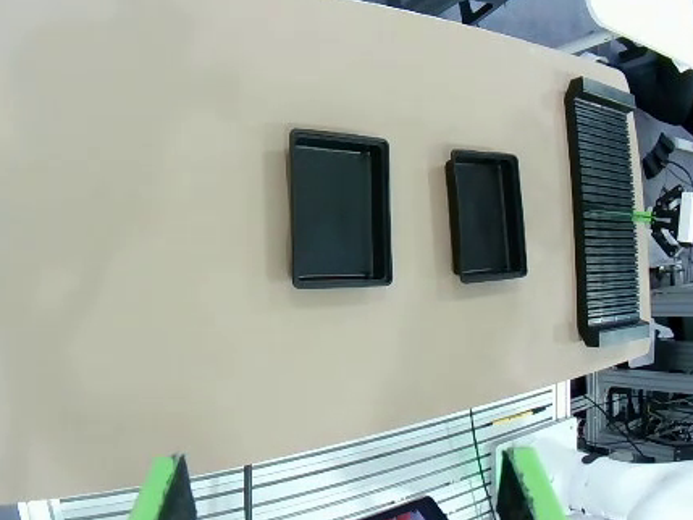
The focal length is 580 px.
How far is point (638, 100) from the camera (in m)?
2.194
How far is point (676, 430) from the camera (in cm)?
225.2
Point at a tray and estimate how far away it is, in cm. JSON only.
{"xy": [336, 170], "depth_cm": 72.7}
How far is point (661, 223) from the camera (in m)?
0.820
